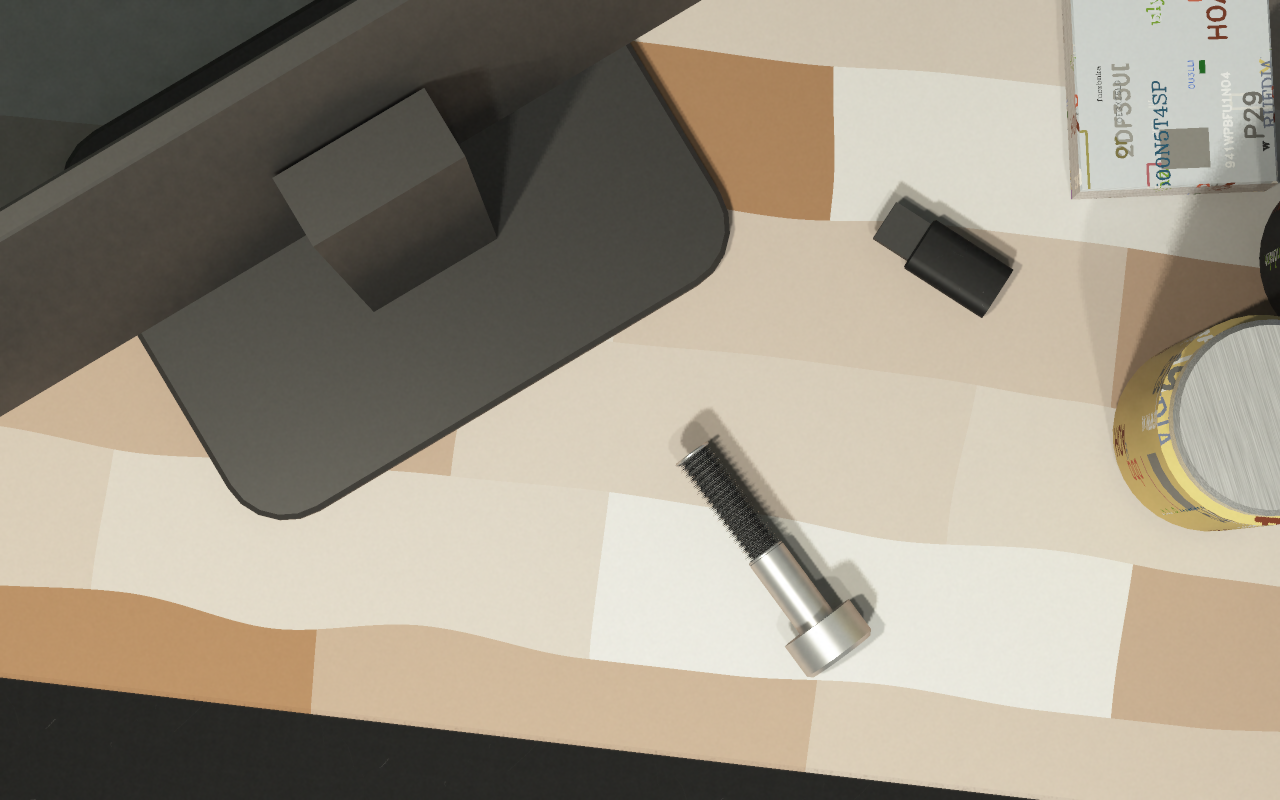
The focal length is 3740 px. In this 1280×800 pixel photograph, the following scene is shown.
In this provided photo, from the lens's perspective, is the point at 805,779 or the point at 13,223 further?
the point at 805,779

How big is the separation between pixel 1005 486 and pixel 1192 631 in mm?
91

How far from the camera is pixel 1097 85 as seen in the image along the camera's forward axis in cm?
141.7

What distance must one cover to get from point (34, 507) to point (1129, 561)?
0.421 metres

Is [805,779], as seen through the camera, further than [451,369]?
Yes

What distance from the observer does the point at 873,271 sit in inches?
56.85

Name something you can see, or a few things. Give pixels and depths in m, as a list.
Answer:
- bolt (780, 573): 1.415 m

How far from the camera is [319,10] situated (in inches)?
56.66

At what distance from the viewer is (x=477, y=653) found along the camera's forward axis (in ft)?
4.712

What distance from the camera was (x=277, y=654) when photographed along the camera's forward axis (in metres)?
1.436

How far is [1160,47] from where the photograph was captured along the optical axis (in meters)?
1.418

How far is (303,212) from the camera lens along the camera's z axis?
116.4cm

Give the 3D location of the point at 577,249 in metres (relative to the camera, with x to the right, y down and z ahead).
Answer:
(-0.024, -0.058, 1.434)

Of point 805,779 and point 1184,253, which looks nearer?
point 1184,253

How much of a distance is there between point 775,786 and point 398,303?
0.805 m

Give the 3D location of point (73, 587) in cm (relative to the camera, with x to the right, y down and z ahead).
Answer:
(-21.8, 7.2, 143.7)

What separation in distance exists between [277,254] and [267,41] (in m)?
0.082

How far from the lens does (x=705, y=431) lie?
1.441 m
